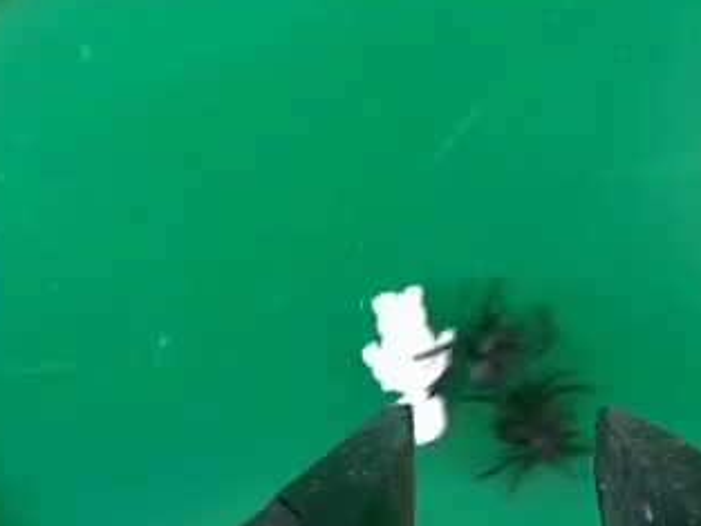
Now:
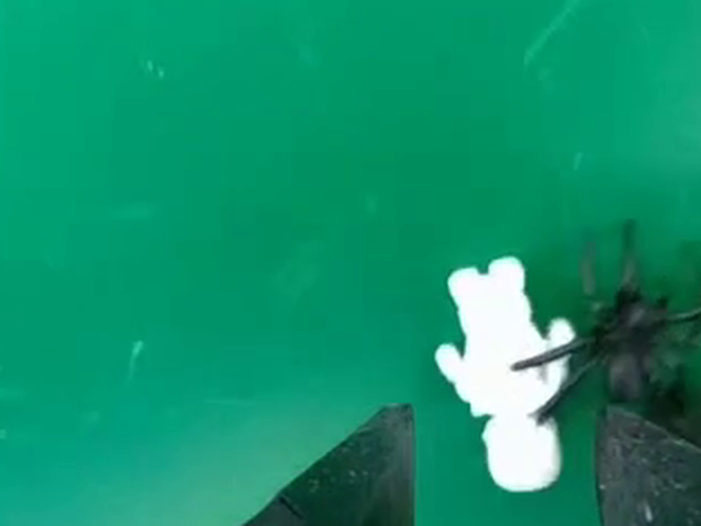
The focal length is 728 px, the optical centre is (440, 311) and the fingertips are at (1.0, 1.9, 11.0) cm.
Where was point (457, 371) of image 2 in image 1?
[372, 357]
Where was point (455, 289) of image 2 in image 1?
[376, 305]
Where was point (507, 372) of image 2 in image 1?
[410, 361]
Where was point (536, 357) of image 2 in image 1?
[429, 350]
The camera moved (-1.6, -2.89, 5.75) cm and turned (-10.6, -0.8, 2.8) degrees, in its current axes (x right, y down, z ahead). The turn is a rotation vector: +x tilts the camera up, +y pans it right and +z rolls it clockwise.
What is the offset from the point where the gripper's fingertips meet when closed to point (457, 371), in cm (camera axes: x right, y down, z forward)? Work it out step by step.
In image 1: (372, 357)
Lens distortion: small
Corrected for the turn = (372, 357) rotated by (10.6, 0.8, -2.8) degrees = (381, 225)
Parallax in y = 225 - 371 = -146 px
Pixels from centre = 225 - 311 = -86 px
Depth = (focal length × move down - pixels from centre × move ahead) / parallax = (728 × (-2.89) - (-86) × 5.75) / (-146) = (-2103.92 - (-494.5)) / (-146) = -1609.42 / (-146) = 11.0 cm
Right of the camera = (x - centre x) × depth / focal length = (457 - 440) × 11.0 / 728 = 0.3 cm
Down from the camera = (y - centre y) × depth / focal length = (371 - 311) × 11.0 / 728 = 0.9 cm
Offset = (right, down, depth) - fingertips = (0.3, 0.9, 11.0) - (1.0, 1.9, 11.0) = (-0.7, -1.0, 0.0) cm
Between the fingers? yes
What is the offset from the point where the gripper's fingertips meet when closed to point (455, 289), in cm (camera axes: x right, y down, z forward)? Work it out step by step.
In image 1: (376, 305)
Lens distortion: small
Corrected for the turn = (376, 305) rotated by (10.6, 0.8, -2.8) degrees = (382, 172)
Parallax in y = 172 - 289 = -117 px
Pixels from centre = 172 - 311 = -139 px
Depth = (focal length × move down - pixels from centre × move ahead) / parallax = (728 × (-2.89) - (-139) × 5.75) / (-117) = (-2103.92 - (-799.25)) / (-117) = -1304.67 / (-117) = 11.2 cm
Right of the camera = (x - centre x) × depth / focal length = (455 - 440) × 11.2 / 728 = 0.2 cm
Down from the camera = (y - centre y) × depth / focal length = (289 - 311) × 11.2 / 728 = -0.3 cm
Offset = (right, down, depth) - fingertips = (0.2, -0.3, 11.2) - (1.0, 1.9, 11.0) = (-0.8, -2.2, 0.2) cm
Between the fingers? no
